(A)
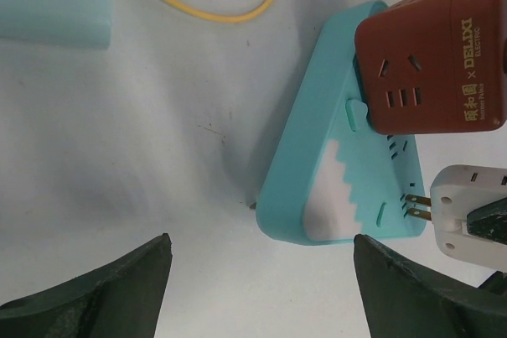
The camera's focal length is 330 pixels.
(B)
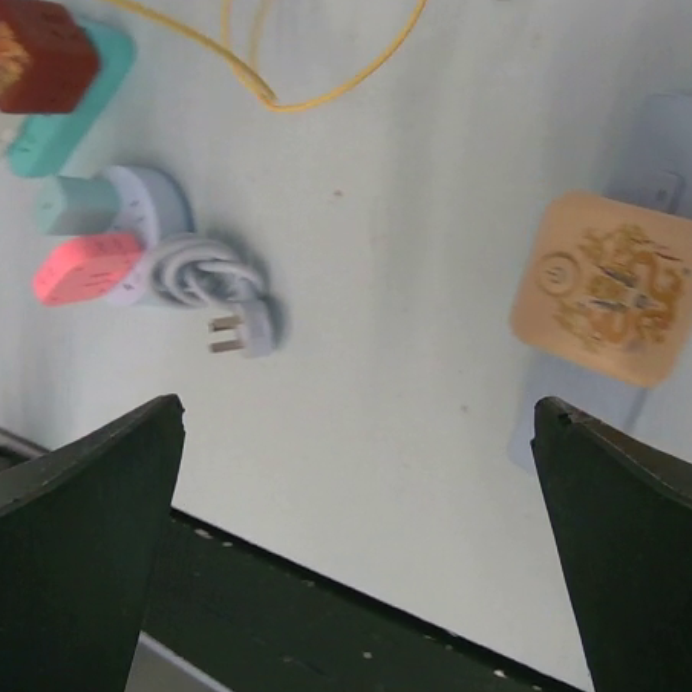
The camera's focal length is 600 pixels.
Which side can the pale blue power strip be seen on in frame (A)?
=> Right
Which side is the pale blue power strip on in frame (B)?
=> Left
